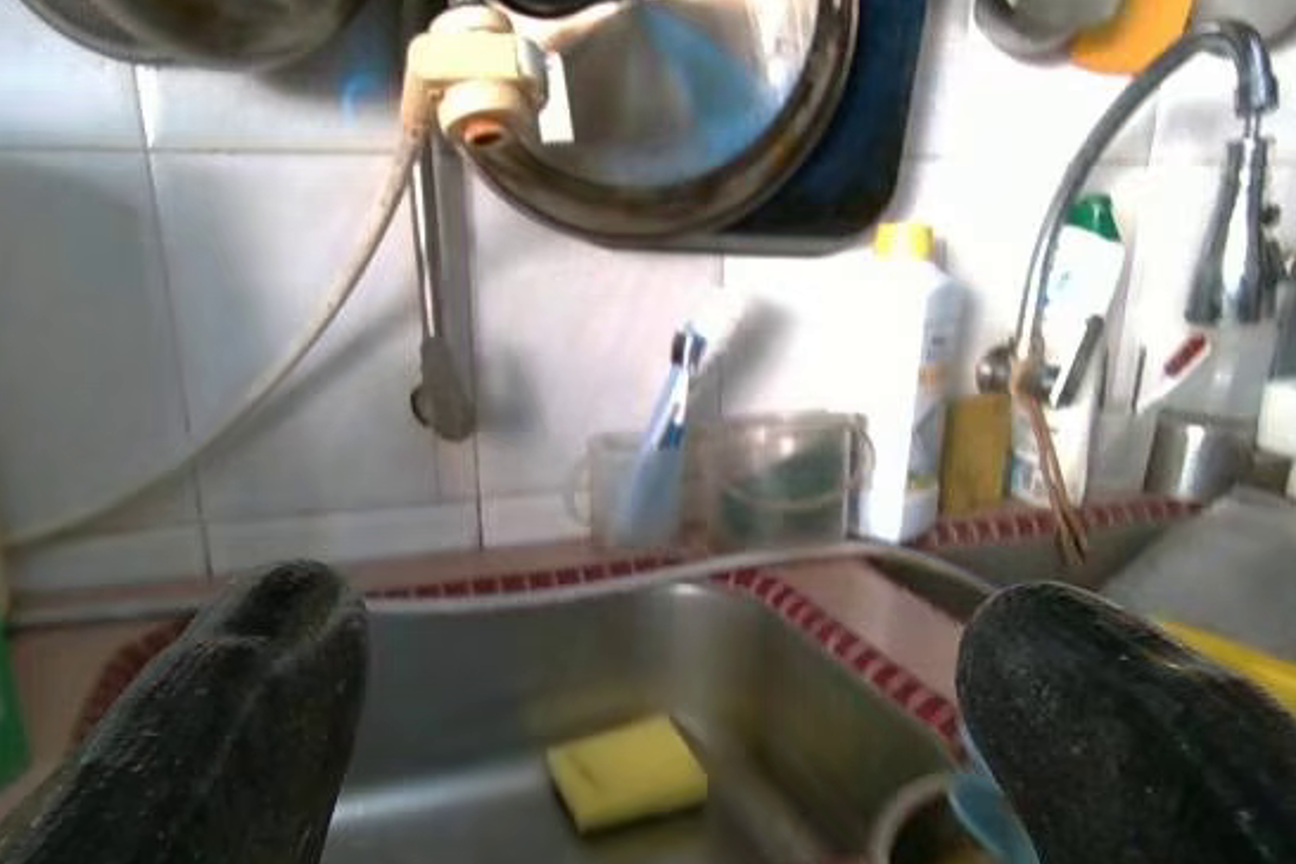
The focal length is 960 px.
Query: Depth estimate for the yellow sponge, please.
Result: 63.9 cm
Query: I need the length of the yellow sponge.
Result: 9.4 cm
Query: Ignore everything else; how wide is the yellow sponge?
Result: 6.5 cm
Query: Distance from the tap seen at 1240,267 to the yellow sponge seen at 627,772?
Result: 51.3 cm
